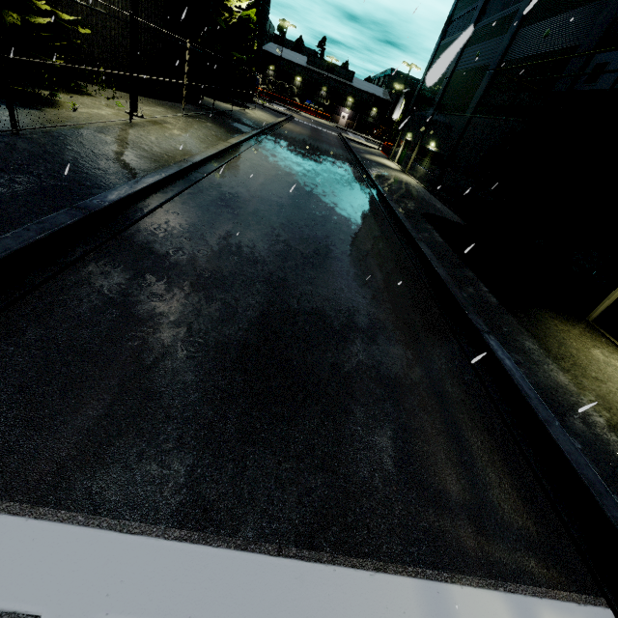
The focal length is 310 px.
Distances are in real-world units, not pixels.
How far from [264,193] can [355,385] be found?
7792mm

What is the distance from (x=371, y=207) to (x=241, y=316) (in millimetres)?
10504

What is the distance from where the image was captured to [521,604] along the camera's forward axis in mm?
2672

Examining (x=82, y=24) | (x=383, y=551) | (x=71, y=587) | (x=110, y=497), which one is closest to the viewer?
(x=71, y=587)

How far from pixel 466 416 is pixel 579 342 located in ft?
19.1

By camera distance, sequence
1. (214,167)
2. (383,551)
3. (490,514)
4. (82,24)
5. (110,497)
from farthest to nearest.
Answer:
(82,24) → (214,167) → (490,514) → (383,551) → (110,497)

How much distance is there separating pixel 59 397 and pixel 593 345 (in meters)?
10.9

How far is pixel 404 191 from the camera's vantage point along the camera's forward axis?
2005 centimetres

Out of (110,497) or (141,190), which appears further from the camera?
(141,190)

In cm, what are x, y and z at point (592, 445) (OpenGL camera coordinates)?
(469, -226, -512)

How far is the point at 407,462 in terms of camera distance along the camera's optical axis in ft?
11.4

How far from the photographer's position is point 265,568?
2320 mm

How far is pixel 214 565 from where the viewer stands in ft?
7.36

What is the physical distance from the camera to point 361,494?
3008 mm

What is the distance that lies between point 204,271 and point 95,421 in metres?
2.99

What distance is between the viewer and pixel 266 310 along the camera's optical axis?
4.94m

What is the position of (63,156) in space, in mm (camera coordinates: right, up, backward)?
(-5909, 3657, -7430)

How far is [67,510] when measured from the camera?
2.23m

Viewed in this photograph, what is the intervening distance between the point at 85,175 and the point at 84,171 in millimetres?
263

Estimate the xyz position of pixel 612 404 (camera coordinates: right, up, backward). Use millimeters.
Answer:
(5893, -1846, -5996)

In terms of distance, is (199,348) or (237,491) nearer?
(237,491)

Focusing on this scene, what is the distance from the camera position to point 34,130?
25.3ft

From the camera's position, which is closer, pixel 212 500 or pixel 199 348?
pixel 212 500
